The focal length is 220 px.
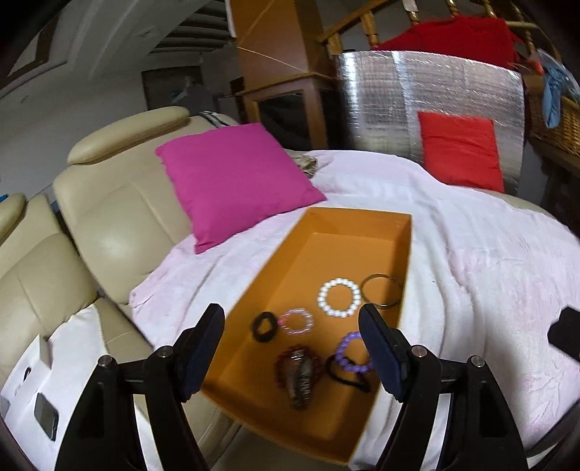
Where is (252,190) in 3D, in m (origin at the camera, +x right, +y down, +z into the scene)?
(-0.093, -0.147, 0.543)

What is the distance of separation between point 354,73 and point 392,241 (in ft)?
3.216

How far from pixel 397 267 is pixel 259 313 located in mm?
227

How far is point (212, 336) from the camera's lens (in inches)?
3.68

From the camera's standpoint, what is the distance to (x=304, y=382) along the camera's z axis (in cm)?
22.0

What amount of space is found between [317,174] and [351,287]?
20.43 inches

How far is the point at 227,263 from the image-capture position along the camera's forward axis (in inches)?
17.57

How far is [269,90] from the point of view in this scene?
0.883 metres

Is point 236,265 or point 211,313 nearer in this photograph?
point 211,313

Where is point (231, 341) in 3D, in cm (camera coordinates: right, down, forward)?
(-7.7, 12.2, 27.1)

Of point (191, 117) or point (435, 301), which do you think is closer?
point (435, 301)

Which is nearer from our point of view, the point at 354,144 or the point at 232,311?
the point at 232,311

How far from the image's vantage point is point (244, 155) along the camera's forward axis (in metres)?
0.572

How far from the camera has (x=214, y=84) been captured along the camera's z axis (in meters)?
3.752

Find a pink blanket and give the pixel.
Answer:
(489,261)

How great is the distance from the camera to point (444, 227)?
0.402m

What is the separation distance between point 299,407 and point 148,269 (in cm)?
47.4

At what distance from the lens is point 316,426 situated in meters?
0.181
